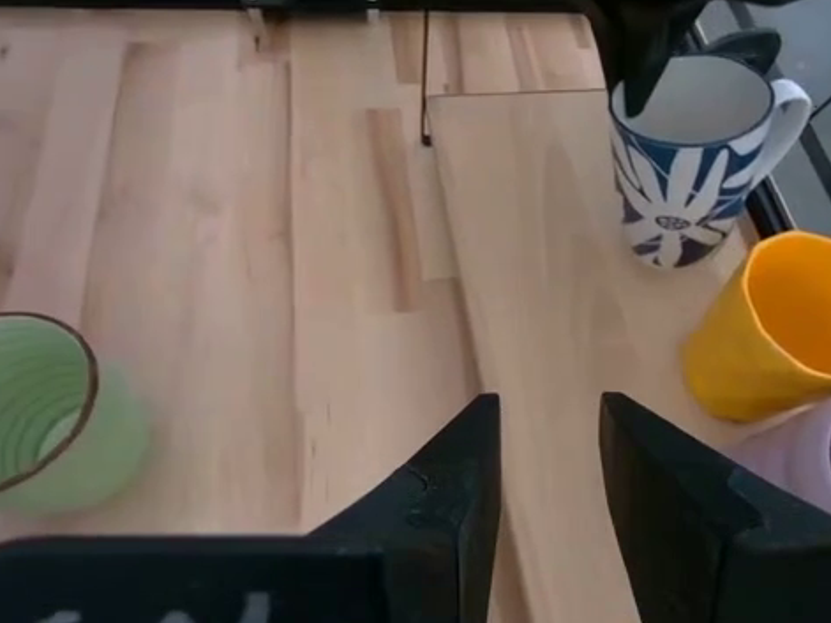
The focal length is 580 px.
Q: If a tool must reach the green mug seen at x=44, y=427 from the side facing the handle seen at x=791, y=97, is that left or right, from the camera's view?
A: Right
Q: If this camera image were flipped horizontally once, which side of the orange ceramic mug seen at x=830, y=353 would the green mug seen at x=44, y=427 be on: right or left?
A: Right
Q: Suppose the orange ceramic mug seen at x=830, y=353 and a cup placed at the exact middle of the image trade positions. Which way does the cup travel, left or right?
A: Right
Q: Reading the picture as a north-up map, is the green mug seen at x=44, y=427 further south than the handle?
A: Yes
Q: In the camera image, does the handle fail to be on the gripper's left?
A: Yes
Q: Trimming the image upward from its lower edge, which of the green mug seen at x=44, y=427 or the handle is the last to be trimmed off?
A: The handle
